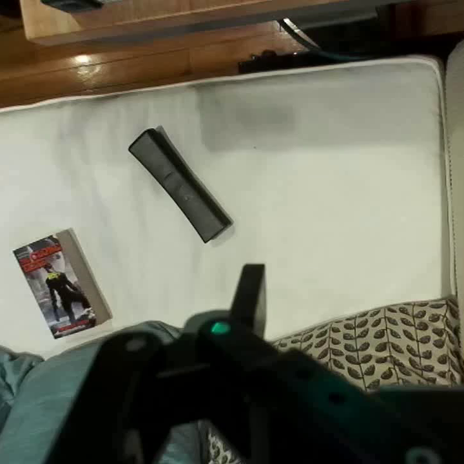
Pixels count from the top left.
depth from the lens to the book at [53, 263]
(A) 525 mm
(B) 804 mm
B
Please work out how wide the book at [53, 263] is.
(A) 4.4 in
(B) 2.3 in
A
